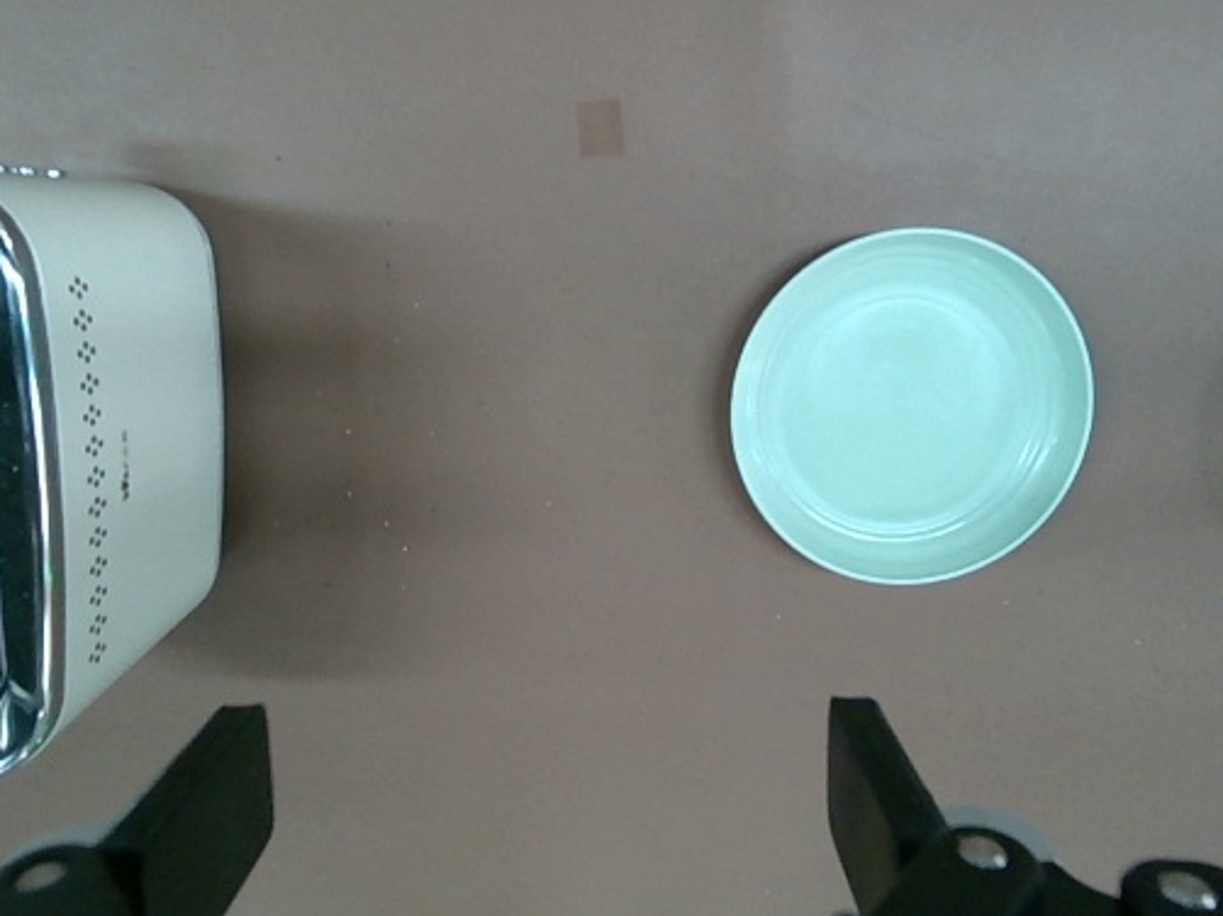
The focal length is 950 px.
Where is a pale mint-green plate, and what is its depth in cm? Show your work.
Pixel: (912, 393)
Edges: (732, 406), (1092, 406)
Size in pixels = 1092 - 732 = 360 px
Physical size ~ 20.1 cm
Depth = focal length * physical size / size in pixels = 950 * 20.1 / 360 = 53.0 cm
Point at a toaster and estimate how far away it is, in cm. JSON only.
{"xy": [25, 361], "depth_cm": 35.3}
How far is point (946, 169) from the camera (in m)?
0.518
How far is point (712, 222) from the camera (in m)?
0.523
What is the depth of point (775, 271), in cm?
52.7
